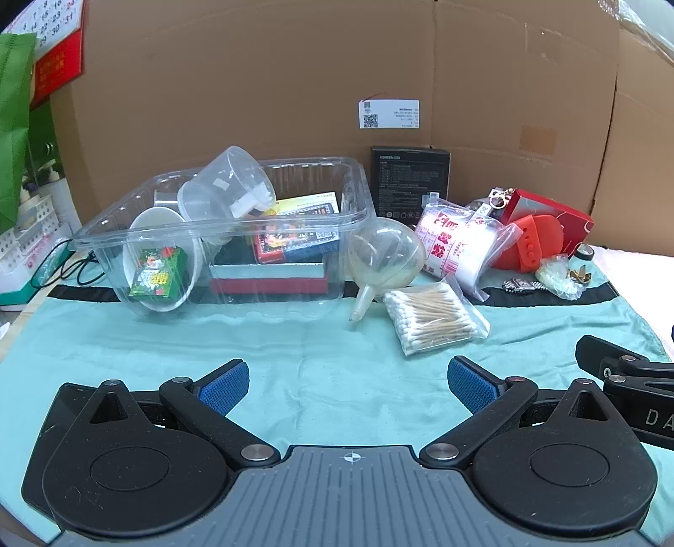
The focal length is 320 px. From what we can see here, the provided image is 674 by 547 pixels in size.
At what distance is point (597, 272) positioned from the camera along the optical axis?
15.18 inches

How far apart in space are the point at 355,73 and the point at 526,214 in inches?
11.22

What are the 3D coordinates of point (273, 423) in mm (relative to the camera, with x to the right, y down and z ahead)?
(-61, 109, 231)

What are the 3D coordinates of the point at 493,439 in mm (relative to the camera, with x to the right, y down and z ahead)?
(33, 35, 61)

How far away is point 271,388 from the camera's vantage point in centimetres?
25.8

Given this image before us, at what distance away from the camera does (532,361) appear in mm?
277

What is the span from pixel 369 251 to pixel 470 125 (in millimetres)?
256

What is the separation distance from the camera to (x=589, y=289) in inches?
14.47

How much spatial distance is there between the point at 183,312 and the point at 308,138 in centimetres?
28.3

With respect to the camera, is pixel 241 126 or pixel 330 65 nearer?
pixel 330 65

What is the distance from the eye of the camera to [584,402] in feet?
0.251

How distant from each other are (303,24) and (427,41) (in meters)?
0.163

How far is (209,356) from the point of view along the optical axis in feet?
0.930

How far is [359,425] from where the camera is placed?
0.230 m

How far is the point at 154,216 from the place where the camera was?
305mm

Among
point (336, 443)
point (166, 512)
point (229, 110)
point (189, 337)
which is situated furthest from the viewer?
point (229, 110)

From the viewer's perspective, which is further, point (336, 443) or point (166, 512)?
point (336, 443)

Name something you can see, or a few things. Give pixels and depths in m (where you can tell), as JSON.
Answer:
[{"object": "clear funnel", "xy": [386, 256]}, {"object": "small green box", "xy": [157, 274], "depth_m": 0.310}, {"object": "see-through cup", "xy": [227, 185]}, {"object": "light green cloth", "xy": [294, 358], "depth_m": 0.286}, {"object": "white bowl", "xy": [193, 262], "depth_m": 0.309}, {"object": "big clear plastic bin", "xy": [319, 168]}]
